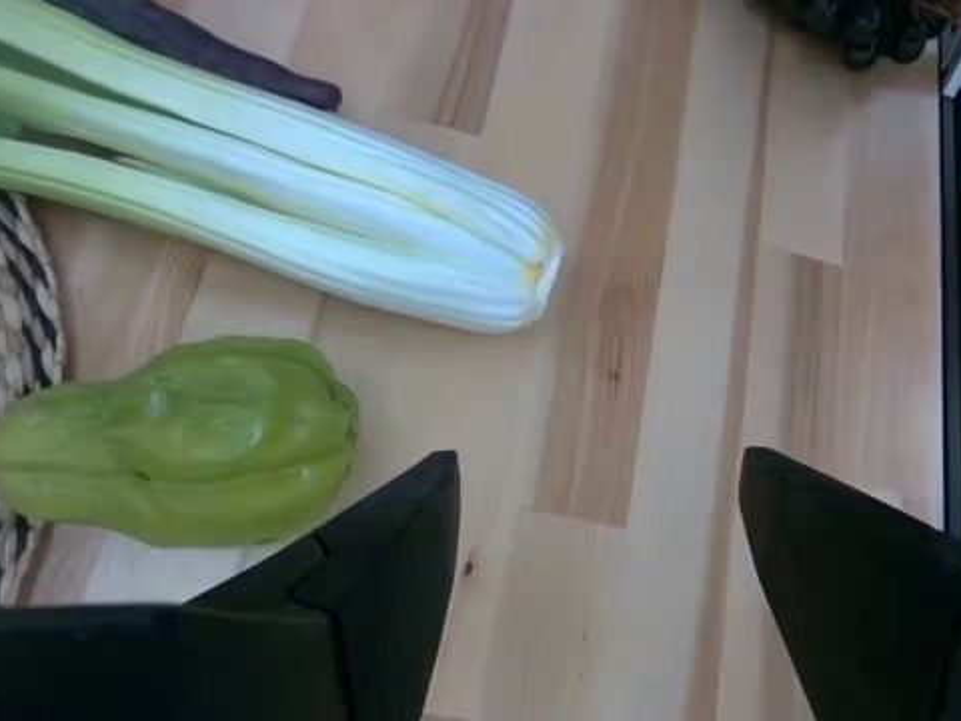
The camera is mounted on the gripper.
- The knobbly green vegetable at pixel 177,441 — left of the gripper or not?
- yes
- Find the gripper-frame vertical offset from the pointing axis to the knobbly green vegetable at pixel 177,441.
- down 0.023 m
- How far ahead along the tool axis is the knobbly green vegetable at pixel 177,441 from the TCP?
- 0.059 m
